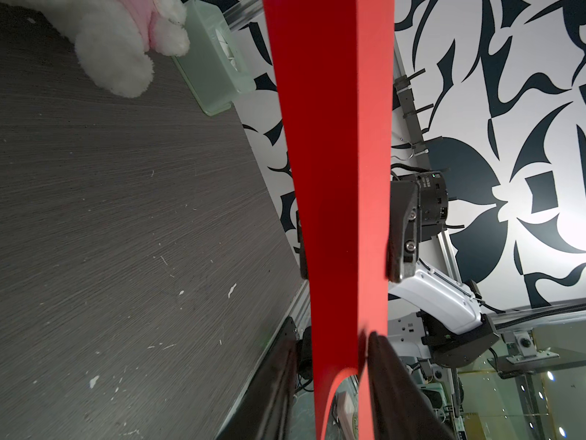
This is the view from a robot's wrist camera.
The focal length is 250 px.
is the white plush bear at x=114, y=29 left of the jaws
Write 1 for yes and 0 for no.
1
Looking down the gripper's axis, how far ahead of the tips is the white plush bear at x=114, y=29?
11.9 inches
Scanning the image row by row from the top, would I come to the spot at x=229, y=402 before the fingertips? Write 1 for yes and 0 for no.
0
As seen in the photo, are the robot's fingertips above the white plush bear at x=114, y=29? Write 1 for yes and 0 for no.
0
